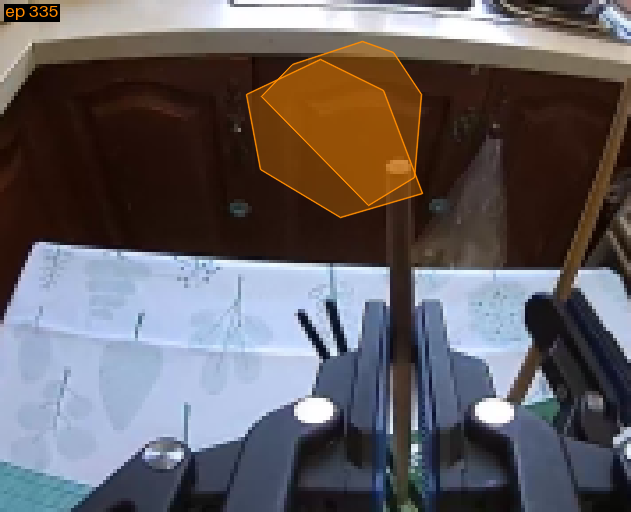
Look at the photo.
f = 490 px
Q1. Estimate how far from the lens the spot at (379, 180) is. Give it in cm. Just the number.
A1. 82.7

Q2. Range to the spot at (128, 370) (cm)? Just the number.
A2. 40.3

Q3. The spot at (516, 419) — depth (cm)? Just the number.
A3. 7.5

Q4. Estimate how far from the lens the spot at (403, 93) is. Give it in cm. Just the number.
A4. 69.9

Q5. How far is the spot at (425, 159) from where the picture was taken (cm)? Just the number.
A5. 79.6

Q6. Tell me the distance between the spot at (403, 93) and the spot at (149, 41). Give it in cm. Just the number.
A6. 38.6

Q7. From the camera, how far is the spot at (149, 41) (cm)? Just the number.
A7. 60.7

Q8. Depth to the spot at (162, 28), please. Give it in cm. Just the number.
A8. 60.3

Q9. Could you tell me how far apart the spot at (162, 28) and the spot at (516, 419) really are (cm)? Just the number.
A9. 67.8

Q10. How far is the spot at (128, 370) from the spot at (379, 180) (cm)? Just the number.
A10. 55.8

